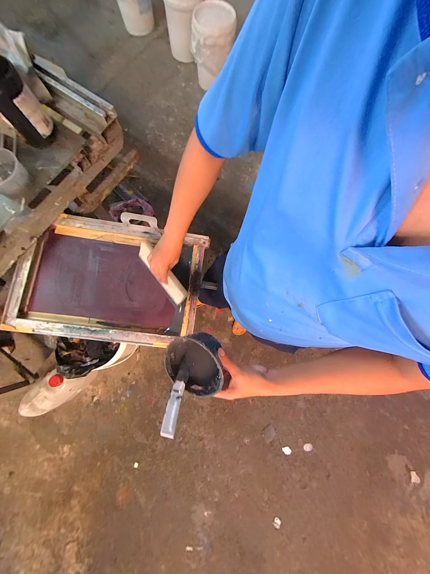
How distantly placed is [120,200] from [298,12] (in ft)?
5.03

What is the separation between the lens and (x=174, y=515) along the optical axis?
108.0 cm

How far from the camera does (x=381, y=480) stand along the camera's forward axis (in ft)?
3.70

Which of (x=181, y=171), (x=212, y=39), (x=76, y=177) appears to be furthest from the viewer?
(x=212, y=39)

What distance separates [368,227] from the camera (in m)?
0.17

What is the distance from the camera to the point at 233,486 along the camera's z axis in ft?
3.67

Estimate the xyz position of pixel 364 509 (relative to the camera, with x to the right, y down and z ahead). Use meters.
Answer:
(0.827, 1.235, 1.092)

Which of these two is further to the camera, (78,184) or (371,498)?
(371,498)

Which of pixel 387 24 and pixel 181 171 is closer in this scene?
pixel 387 24

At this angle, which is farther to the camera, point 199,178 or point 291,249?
point 199,178

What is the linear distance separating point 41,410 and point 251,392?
1.08m

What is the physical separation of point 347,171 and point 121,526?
1.74m

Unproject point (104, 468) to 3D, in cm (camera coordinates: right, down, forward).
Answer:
(-61.7, 100.9, 109.9)

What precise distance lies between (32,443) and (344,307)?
166.1 centimetres

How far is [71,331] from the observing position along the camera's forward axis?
0.61m

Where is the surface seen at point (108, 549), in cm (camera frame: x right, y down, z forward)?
(-55.4, 135.7, 101.9)

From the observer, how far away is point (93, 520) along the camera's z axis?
102.9cm

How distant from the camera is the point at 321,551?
1.05 m

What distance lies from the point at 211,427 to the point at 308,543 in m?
0.75

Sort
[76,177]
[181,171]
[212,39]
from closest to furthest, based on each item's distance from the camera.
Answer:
[181,171], [76,177], [212,39]

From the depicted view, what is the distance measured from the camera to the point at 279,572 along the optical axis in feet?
3.40

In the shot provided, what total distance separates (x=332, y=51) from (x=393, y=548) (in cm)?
198.2

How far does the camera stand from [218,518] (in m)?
1.08
